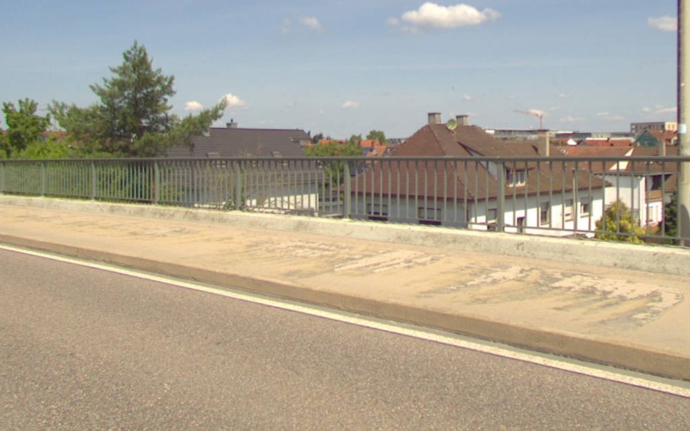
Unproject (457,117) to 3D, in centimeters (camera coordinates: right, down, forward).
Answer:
(715, -603, 4236)

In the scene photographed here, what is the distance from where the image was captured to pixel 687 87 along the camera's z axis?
677 centimetres

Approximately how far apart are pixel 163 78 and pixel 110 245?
1211 centimetres

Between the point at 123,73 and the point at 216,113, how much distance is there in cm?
345

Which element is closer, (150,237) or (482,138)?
(150,237)

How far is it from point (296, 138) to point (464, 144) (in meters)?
21.3

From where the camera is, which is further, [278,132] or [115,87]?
[278,132]

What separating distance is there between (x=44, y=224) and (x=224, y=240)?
4.90m

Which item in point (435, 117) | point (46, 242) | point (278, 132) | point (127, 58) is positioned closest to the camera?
point (46, 242)

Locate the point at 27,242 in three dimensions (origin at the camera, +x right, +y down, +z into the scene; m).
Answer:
(-4.93, 0.39, 10.72)

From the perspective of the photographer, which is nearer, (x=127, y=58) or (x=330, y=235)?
(x=330, y=235)

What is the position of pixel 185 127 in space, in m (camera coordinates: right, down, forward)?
(-5.11, -2.75, 21.62)

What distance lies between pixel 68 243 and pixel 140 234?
1235 millimetres

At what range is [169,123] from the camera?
21908 millimetres

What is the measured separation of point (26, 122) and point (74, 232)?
2536 cm

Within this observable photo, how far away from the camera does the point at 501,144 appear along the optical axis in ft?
140

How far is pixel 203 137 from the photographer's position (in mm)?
22472

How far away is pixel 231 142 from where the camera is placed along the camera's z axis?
168 feet

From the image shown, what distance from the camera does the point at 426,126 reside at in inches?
1544

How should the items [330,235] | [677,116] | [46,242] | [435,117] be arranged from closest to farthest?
[677,116] < [330,235] < [46,242] < [435,117]

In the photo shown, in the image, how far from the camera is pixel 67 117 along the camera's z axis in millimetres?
22117

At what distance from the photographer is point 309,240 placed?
9.55 metres

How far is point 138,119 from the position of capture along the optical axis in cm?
2088
